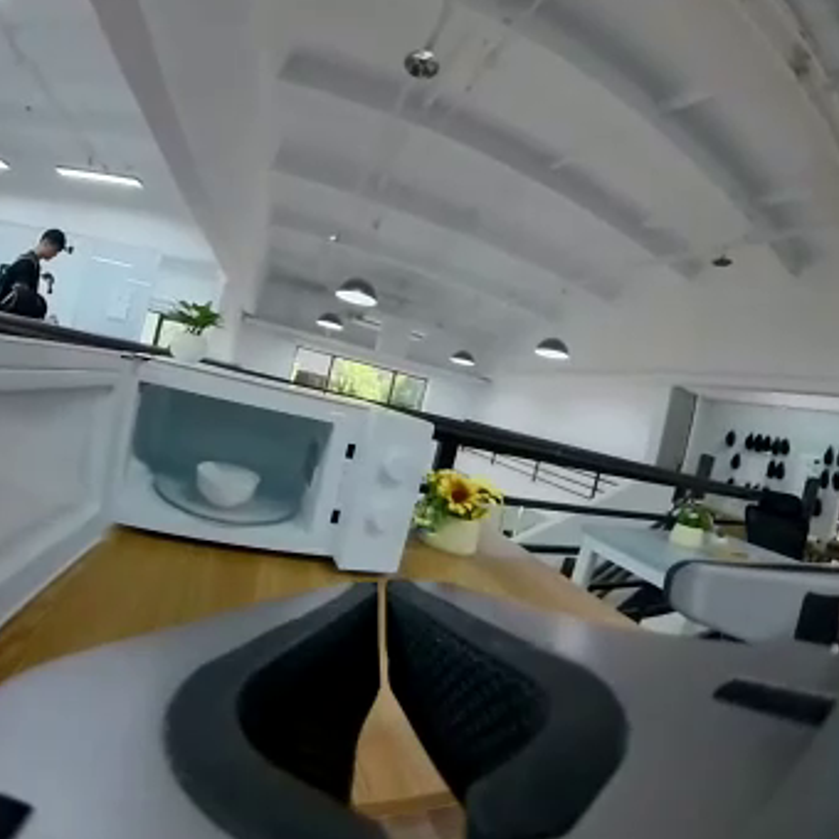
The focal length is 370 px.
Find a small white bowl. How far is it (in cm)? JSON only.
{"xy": [228, 484], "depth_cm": 54.0}
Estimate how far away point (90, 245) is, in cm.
387.9
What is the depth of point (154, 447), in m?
0.653
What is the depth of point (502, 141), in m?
3.045
